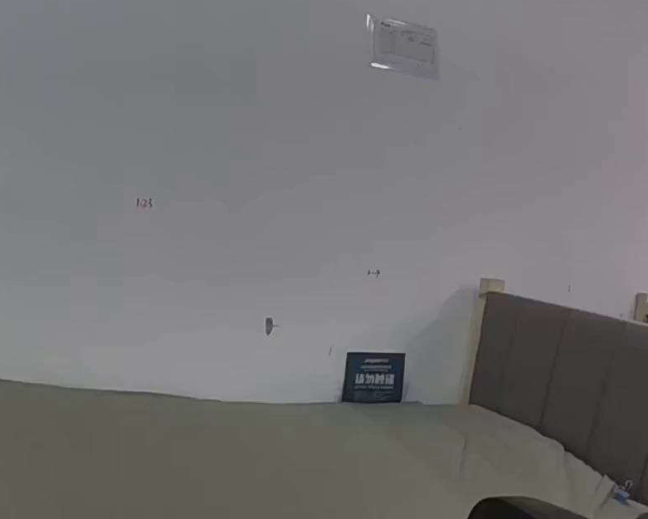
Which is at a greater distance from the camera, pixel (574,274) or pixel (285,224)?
pixel (574,274)
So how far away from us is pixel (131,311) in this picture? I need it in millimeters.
1082 millimetres
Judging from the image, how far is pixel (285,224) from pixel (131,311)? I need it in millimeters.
443 millimetres
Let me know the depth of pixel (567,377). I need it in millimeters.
926 millimetres
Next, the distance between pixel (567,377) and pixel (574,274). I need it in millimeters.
670 millimetres
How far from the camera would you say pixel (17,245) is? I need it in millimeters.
989 millimetres
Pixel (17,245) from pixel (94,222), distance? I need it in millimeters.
209 millimetres
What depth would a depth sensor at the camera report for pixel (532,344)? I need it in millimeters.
1064 millimetres
